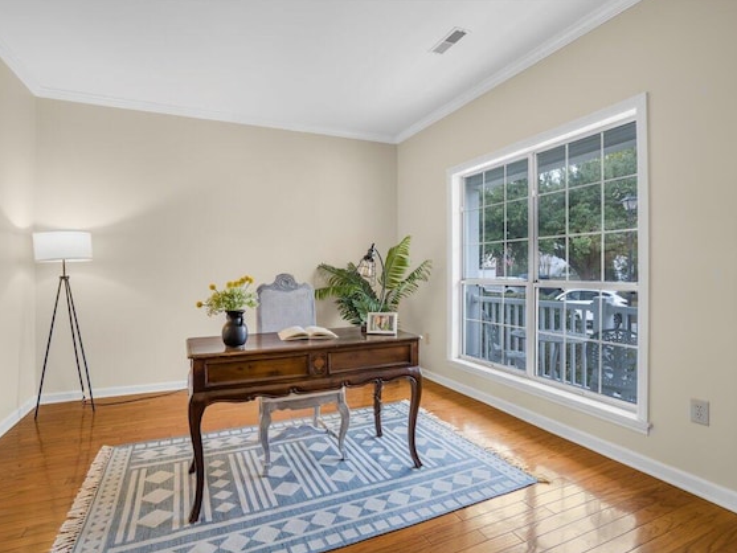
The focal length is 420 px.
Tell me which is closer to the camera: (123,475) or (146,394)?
(123,475)

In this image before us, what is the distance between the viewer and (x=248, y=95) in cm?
389

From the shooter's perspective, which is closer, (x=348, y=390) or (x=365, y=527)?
(x=365, y=527)

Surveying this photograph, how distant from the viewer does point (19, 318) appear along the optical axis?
3421 mm

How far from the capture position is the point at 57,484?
2324mm

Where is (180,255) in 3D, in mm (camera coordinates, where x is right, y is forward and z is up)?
(-1873, 4208, 205)

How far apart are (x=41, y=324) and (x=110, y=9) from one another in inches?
107

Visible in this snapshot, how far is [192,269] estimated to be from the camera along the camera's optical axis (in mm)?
4247

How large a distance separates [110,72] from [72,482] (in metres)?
3.01

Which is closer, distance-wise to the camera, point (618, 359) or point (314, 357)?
point (314, 357)

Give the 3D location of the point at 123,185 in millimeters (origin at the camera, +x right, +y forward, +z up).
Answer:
(-2318, 3995, 859)

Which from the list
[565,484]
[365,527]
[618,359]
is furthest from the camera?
[618,359]

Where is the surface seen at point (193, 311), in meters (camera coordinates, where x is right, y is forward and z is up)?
(-1.75, 4.24, -0.35)

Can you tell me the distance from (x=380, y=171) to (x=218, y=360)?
3.63m

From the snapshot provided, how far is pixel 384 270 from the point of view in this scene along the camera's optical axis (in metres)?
4.57

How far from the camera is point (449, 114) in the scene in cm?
416

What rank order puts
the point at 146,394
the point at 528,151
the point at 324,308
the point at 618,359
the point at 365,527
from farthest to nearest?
1. the point at 324,308
2. the point at 146,394
3. the point at 528,151
4. the point at 618,359
5. the point at 365,527

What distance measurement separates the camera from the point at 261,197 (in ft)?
14.9

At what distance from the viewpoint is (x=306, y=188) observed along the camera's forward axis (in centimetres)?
475

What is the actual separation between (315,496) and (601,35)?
3.24 m

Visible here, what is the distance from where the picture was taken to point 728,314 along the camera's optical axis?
208 centimetres

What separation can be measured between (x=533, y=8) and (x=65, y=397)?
480 centimetres

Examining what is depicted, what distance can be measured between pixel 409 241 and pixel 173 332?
262 cm
